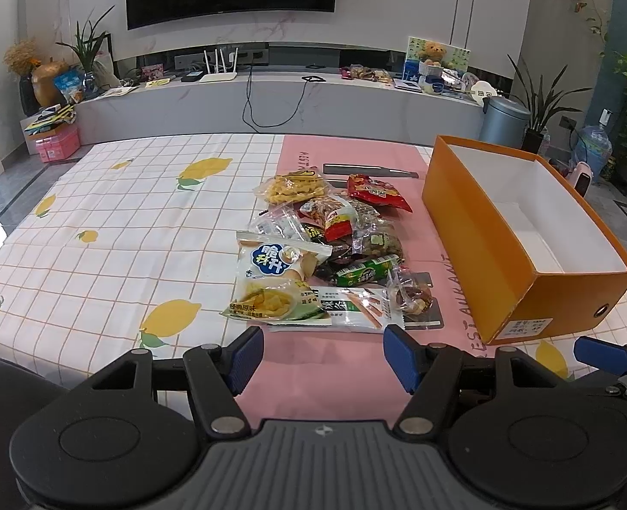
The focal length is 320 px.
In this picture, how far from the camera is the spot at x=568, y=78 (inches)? 54.5 in
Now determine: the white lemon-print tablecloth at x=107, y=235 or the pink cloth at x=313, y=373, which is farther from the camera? the white lemon-print tablecloth
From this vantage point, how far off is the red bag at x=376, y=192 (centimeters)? 44.4 cm
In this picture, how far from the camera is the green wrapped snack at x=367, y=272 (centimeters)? 35.7 cm
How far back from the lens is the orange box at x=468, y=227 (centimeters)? 35.4 cm
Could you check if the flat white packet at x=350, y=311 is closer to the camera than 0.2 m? no
